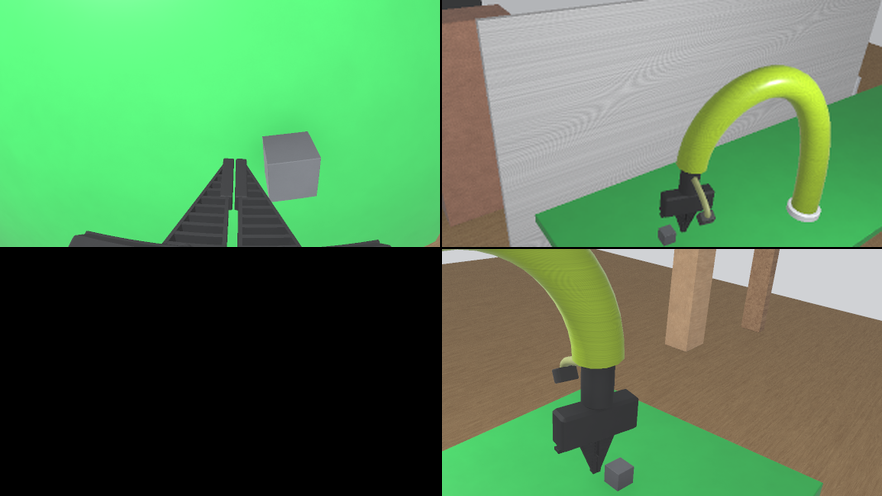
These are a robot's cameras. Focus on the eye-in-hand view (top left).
[request] what depth is the cube at (x=291, y=166) at
Tell me briefly.
[reply] Maybe 13.7cm.
[request] Please report the distance between the lens and the surface at (x=254, y=156). Tell me briefly.
[reply] 17.5cm or so.
[request] Is it the case that the surface at (x=59, y=136) is closer to the camera than the surface at (x=108, y=63)? Answer yes or no.
[reply] no
[request] What distance separates the surface at (x=434, y=144) from the camera? Tell me briefly.
[reply] Approximately 16.1cm.
